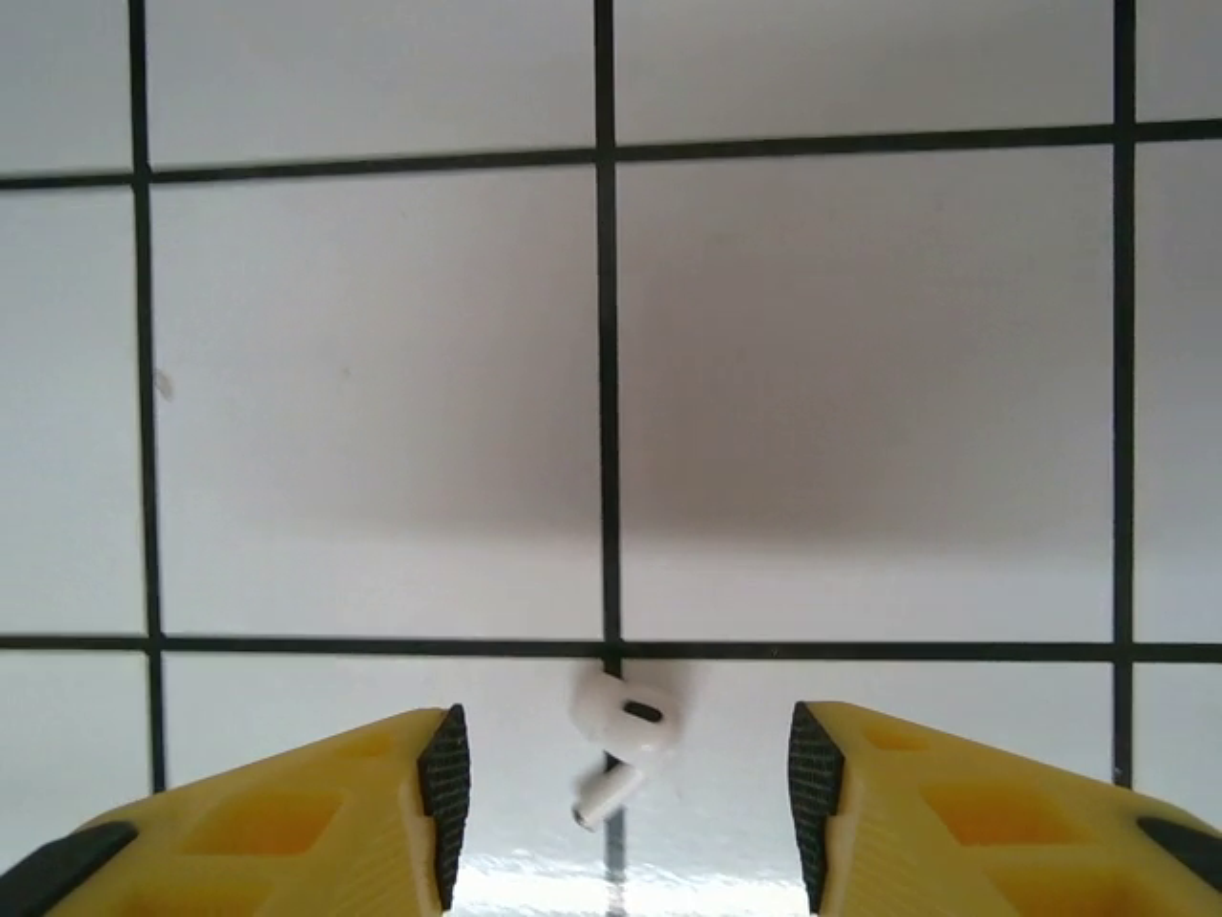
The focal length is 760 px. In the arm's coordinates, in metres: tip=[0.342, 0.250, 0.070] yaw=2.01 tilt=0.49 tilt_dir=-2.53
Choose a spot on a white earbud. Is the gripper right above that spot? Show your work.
White earbud: pixel (625, 717)
Where the gripper would land: (651, 640)
Offset right in the picture ≈ -0.005 m
Offset up in the picture ≈ -0.015 m
Picture right, in the arm's axes = (cos(yaw), sin(yaw)) = (cos(2.01), sin(2.01)) = (-0.425, 0.905)
Picture up, in the arm's axes = (-sin(yaw), cos(yaw)) = (-0.905, -0.425)
Move = offset right × picture right + offset up × picture up = -0.005 × (-0.425, 0.905) + (-0.015) × (-0.905, -0.425) = (0.016, 0.002) m
Goal = tip + move = (0.342, 0.250) + (0.016, 0.002) = (0.358, 0.252) m
Distance to move = √(0.016² + 0.002²) = 0.016 m
Lined up (within 0.02 m)? 0.016 < 0.02, so yes
